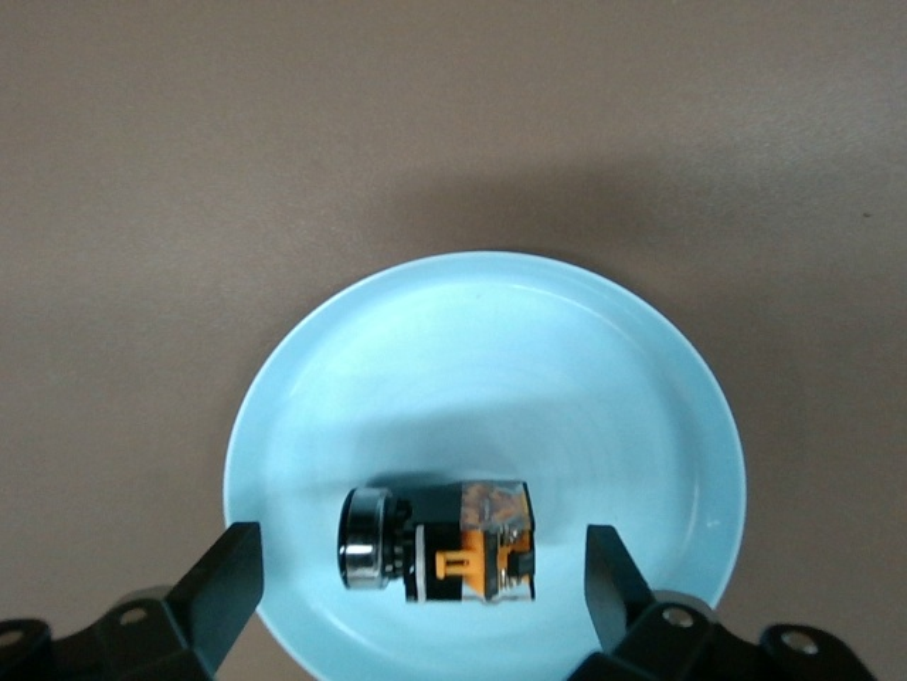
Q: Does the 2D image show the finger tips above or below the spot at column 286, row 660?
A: above
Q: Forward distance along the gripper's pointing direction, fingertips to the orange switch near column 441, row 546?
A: 1.7 centimetres
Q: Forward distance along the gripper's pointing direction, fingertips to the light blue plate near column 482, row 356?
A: 3.9 centimetres
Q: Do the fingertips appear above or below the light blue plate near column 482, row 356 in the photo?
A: below
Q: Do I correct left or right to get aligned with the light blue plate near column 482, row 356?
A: right
